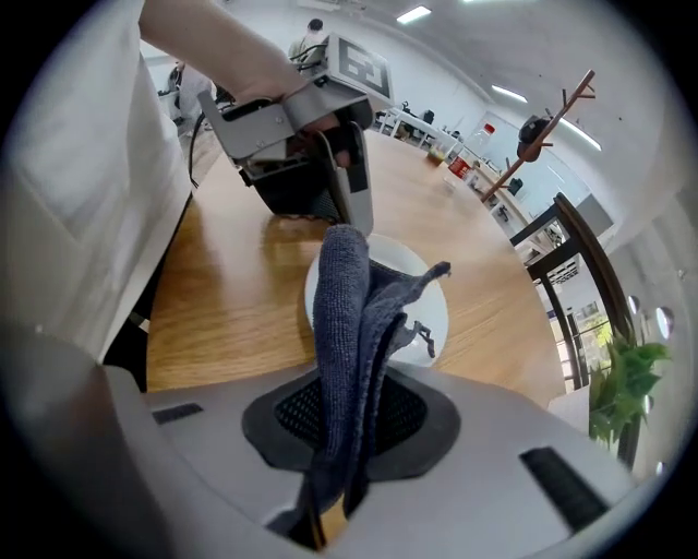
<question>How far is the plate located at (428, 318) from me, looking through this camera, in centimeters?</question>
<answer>Approx. 16.3 cm</answer>
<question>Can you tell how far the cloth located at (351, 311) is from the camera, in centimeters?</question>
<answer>Approx. 7.8 cm</answer>
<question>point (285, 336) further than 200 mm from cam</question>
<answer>No</answer>
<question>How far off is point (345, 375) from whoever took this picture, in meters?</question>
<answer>Approx. 0.072 m</answer>
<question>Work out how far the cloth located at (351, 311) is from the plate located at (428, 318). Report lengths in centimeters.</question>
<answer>Approx. 12.0 cm</answer>
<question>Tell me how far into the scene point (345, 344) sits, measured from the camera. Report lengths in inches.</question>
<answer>Approx. 2.9 in</answer>
